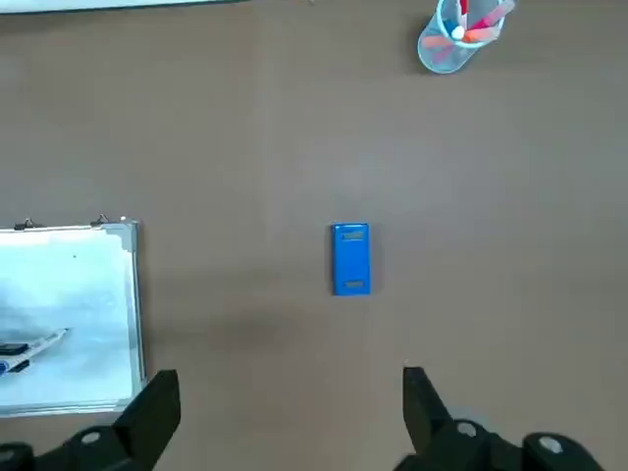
Q: wondering how long the eraser seen at x=350, y=258 is
A: 109 mm
Q: Tell me the width of the eraser seen at x=350, y=258 in the real world.
A: 57 mm
Q: If you stretched a string from the eraser seen at x=350, y=258 straight to the marker seen at x=31, y=346, how long would it be?
A: 499 mm
